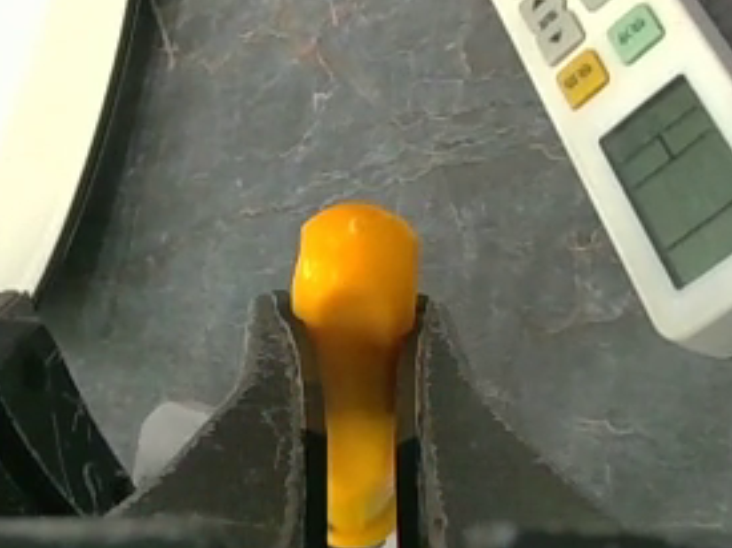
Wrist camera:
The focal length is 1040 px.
Depth of the point at (126, 41) from the viewer in inches? Tell me briefly.
Roughly 14.7 inches from the viewpoint.
Depth of the point at (137, 248) from the viewer in inches? Tell me briefly.
Roughly 14.1 inches from the viewpoint.
Depth of the point at (267, 235) from the viewer in inches? Tell me briefly.
Roughly 12.1 inches from the viewpoint.
Depth of the point at (464, 182) from the viewer in inches? Tell me briefly.
Roughly 10.0 inches from the viewpoint.
Depth of the point at (459, 11) from the viewer in inches? Tell me briefly.
Roughly 10.7 inches from the viewpoint.
Depth of the point at (586, 35) from the viewer in inches? Tell me briefly.
Roughly 8.4 inches from the viewpoint.
The point at (262, 102) — depth in inches? Tell me briefly.
It's 12.9 inches away.
How far are the point at (459, 11) and the point at (464, 182) from each other in inches? Tell me briefly.
They're about 2.0 inches apart.
